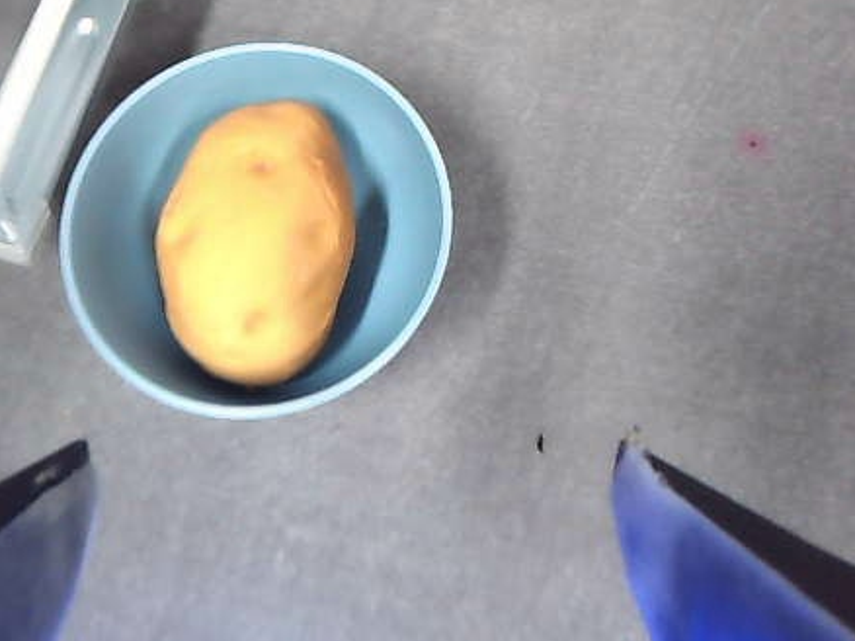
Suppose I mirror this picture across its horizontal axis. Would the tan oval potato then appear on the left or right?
Left
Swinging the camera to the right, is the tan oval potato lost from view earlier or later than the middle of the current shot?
Earlier
